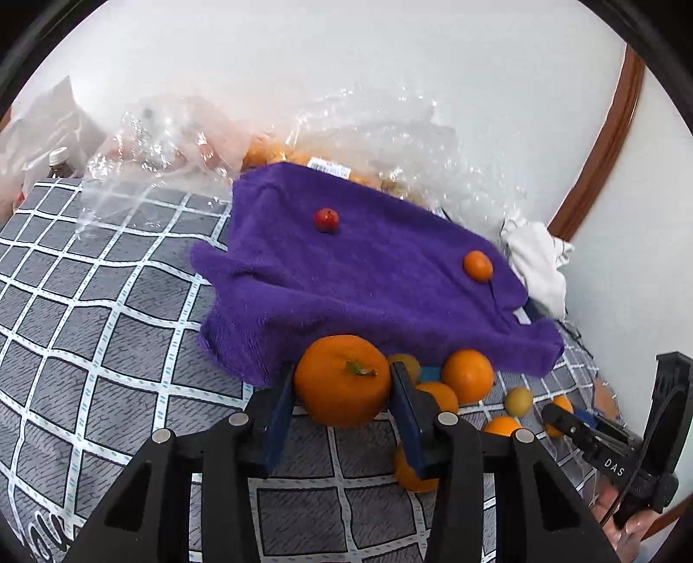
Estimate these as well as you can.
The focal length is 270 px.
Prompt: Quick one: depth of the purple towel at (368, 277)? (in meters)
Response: 0.222 meters.

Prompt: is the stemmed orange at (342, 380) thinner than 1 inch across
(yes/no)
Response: No.

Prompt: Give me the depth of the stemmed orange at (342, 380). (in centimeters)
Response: 9.8 centimeters.

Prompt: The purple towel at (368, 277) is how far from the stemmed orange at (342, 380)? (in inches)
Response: 5.3 inches.

